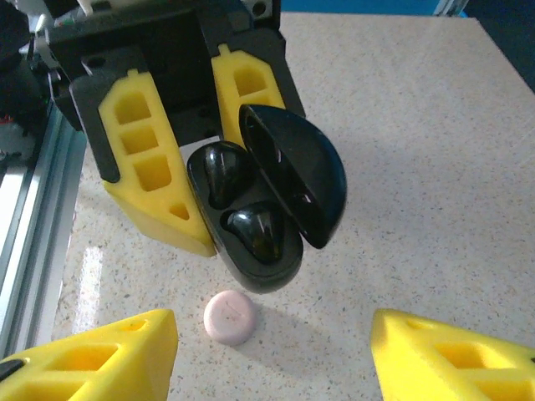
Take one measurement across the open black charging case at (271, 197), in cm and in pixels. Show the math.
Actual size ≈ 4.3 cm
Opposite edges: (217, 142), (320, 248)
Apparent size = √((320 - 217)² + (248 - 142)²) = 148 px
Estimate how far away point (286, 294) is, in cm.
33.5
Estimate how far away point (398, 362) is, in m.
0.08
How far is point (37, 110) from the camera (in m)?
0.41
